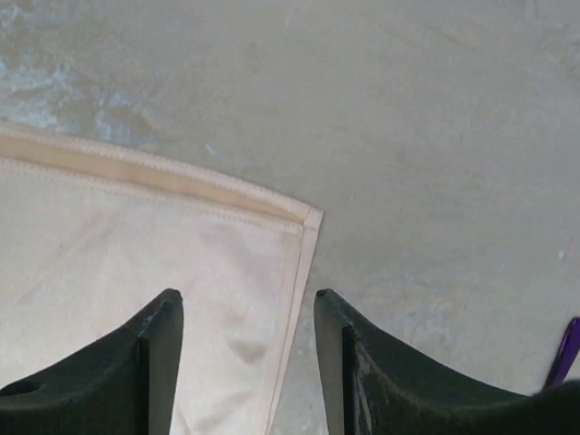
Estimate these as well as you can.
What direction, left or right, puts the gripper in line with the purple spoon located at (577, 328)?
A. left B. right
B

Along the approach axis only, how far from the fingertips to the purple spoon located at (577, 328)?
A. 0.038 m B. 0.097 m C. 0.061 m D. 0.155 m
C

